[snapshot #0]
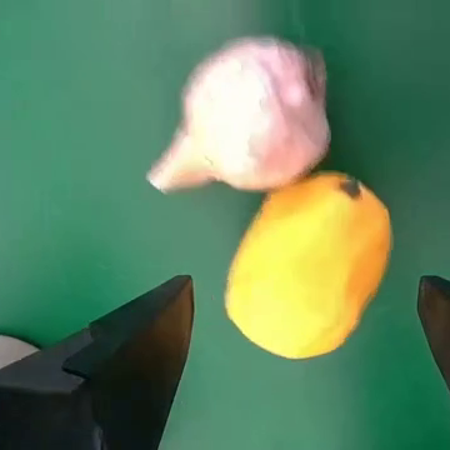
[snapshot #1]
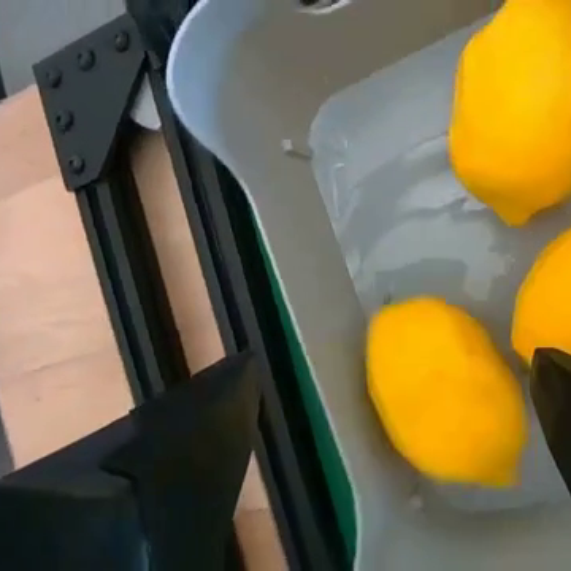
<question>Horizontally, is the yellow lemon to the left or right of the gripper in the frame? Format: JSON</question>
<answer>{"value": "right"}</answer>
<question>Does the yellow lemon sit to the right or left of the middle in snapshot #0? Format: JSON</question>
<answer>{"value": "right"}</answer>
